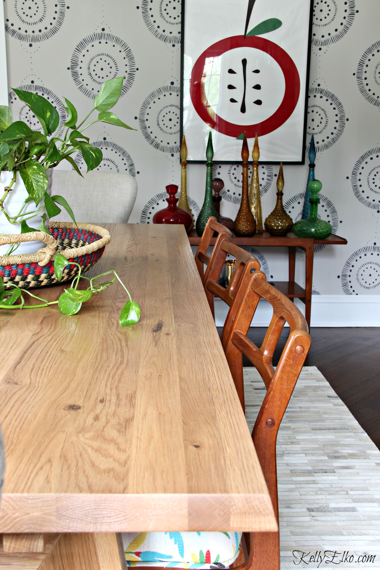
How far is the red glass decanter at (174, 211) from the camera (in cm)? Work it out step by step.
Opposite edges: (174, 184), (157, 223)
Real span ≈ 23.8 cm
Apparent span = sqrt((174 - 157)^2 + (223 - 184)^2) = 43 px
Focal length ≈ 510 px
Distance from the camera = focal length * real span / apparent span = 510 * 23.8 / 43 = 282.3 cm
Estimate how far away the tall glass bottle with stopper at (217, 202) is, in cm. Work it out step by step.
Opposite edges: (215, 177), (229, 229)
Real span ≈ 32.1 cm
Apparent span = sqrt((229 - 215)^2 + (229 - 177)^2) = 54 px
Distance from the camera = focal length * real span / apparent span = 510 * 32.1 / 54 = 303.2 cm
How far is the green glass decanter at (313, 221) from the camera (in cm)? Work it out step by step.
Opposite edges: (310, 181), (323, 239)
Real span ≈ 34.6 cm
Apparent span = sqrt((323 - 310)^2 + (239 - 181)^2) = 59 px
Distance from the camera = focal length * real span / apparent span = 510 * 34.6 / 59 = 299.1 cm
